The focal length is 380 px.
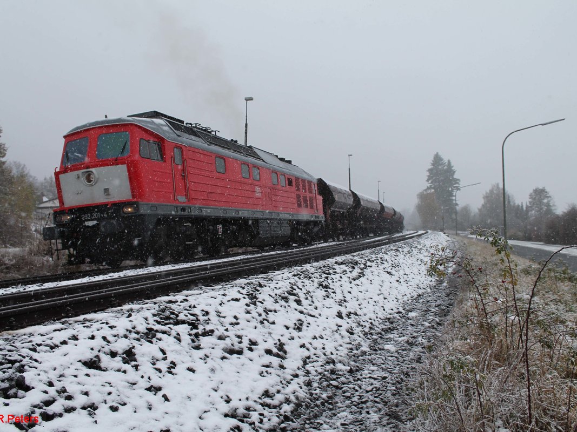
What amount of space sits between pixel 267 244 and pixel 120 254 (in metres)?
6.91

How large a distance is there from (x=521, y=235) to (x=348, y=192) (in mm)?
28464

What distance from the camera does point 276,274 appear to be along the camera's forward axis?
704 cm

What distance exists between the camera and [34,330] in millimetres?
3372

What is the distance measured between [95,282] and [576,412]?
22.1 feet

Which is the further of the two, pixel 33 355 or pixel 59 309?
pixel 59 309

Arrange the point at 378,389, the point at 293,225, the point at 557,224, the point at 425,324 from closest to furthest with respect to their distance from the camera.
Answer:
the point at 378,389
the point at 425,324
the point at 293,225
the point at 557,224

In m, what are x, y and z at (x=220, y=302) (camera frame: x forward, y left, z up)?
(4.74, 0.85, -1.09)

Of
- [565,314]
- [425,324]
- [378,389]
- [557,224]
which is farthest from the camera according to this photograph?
[557,224]

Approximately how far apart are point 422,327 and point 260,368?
372 cm

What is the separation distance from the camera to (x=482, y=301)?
14.8 feet

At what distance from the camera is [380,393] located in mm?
4029

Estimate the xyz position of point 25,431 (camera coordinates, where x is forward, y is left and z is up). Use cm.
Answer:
(216, 148, -121)

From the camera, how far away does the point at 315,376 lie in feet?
14.2

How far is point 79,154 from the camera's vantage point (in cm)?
969

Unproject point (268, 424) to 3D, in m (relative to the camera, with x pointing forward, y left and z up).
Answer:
(3.25, 0.17, -1.80)

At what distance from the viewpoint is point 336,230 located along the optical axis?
25.3 m

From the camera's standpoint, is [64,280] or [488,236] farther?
[64,280]

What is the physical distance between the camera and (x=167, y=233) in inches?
398

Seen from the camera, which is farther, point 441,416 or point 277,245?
point 277,245

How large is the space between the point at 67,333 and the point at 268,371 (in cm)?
192

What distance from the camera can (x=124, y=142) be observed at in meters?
9.16

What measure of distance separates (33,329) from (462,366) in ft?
12.5
